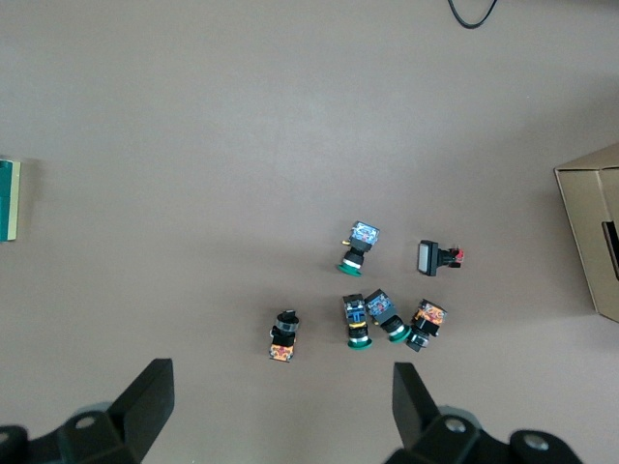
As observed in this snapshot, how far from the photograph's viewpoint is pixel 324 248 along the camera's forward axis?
57.9 cm

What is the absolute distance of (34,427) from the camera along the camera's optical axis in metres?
0.620

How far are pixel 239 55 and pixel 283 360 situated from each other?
46.0cm

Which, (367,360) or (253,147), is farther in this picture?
(367,360)

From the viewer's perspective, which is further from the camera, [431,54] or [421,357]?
[421,357]

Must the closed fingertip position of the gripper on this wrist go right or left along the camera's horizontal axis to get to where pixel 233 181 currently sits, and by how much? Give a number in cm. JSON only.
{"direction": "left", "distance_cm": 10.8}

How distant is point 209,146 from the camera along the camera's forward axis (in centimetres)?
56.0

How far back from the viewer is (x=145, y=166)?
22.19 inches

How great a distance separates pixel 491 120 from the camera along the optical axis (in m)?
0.554

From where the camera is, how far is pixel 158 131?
557mm

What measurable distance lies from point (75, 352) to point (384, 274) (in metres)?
0.513

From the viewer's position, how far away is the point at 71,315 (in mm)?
594

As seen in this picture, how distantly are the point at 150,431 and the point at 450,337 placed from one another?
1.817 ft

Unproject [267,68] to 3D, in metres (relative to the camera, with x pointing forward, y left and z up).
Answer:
(0.545, 0.065, 0.242)

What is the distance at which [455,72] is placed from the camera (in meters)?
0.545

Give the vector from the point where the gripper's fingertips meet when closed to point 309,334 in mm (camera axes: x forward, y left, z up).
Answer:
(433, -6, -102)

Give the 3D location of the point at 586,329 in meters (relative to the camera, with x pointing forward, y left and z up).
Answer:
(0.595, -0.441, -0.154)

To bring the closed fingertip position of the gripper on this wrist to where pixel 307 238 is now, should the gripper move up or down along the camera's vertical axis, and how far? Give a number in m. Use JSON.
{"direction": "up", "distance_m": 0.052}

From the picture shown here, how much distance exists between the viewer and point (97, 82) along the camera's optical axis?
548mm

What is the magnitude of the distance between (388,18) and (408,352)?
0.508 m

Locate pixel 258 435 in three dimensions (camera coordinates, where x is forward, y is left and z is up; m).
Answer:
(0.620, 0.089, -0.337)

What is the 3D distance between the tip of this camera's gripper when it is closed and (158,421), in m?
0.054

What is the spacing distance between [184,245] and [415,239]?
0.357m

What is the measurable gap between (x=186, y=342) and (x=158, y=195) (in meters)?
0.237

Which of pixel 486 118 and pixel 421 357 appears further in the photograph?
pixel 421 357
